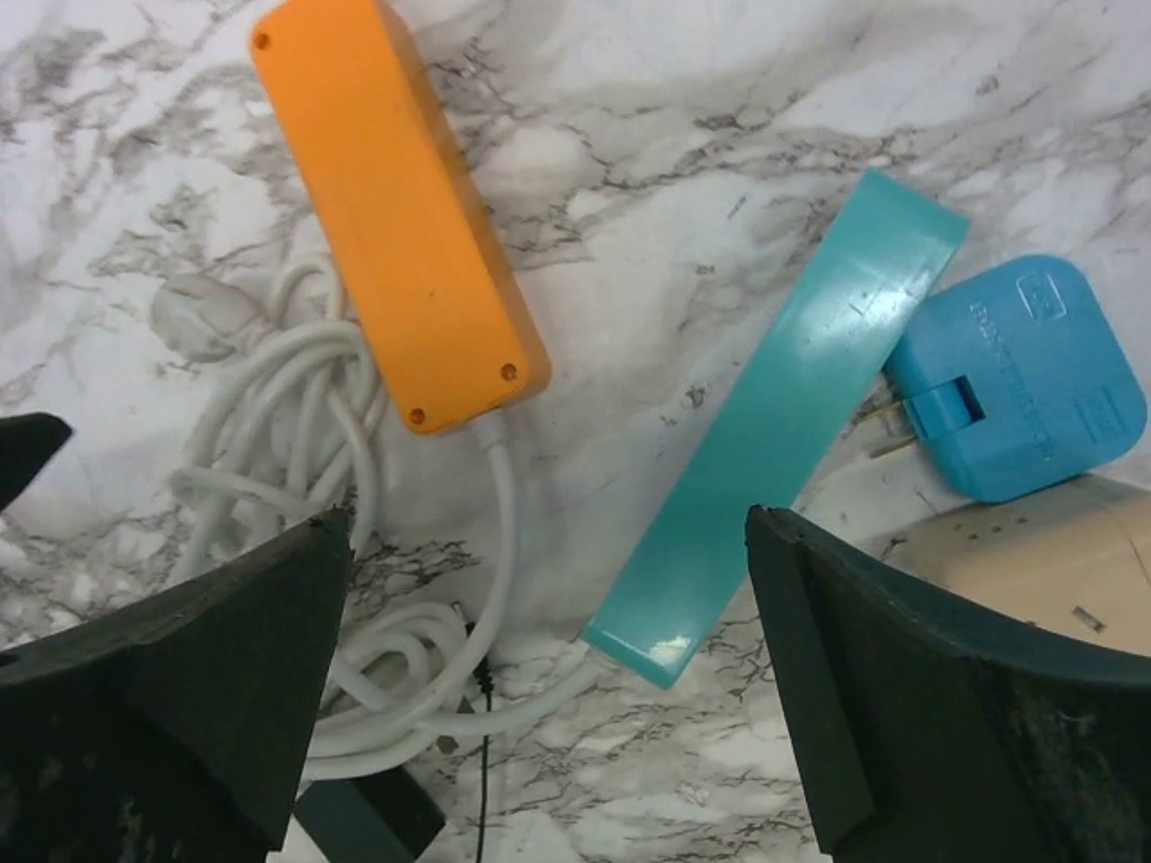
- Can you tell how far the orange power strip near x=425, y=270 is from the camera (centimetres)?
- It's about 23.5 centimetres away.
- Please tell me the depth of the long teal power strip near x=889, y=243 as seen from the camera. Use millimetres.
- Estimated at 182 millimetres.
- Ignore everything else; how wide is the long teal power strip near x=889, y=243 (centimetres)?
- 2.9 centimetres, roughly.
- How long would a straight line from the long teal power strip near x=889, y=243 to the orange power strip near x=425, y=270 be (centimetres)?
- roughly 14.2 centimetres
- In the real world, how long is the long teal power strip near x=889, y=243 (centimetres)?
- About 15.2 centimetres, I think.
